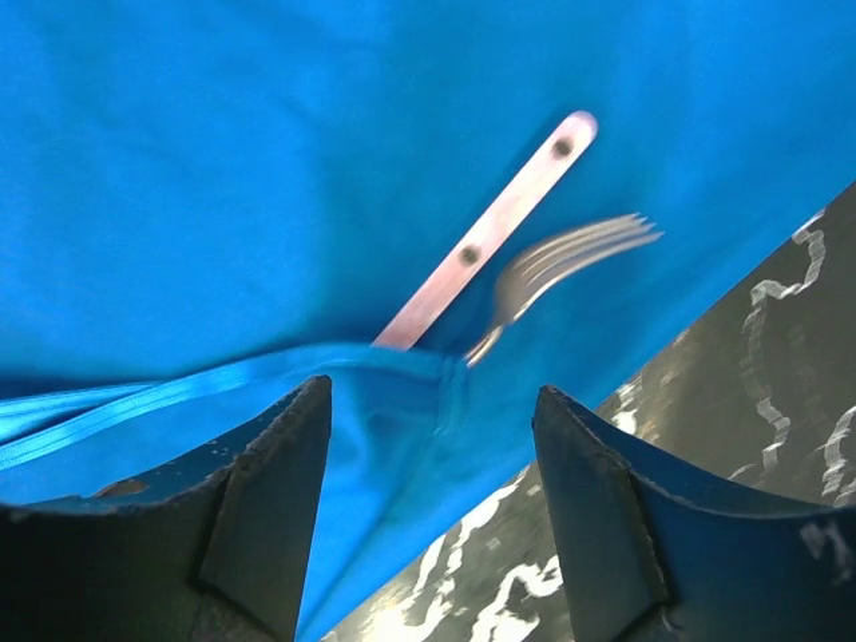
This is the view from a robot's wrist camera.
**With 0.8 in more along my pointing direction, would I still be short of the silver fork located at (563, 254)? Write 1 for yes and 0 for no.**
1

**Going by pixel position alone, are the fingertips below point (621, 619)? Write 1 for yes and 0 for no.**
0.

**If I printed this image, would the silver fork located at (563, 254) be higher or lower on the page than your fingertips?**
In the image, the silver fork located at (563, 254) appears higher than the fingertips.

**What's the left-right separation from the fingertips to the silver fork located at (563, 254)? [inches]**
Probably 1.8 in right.

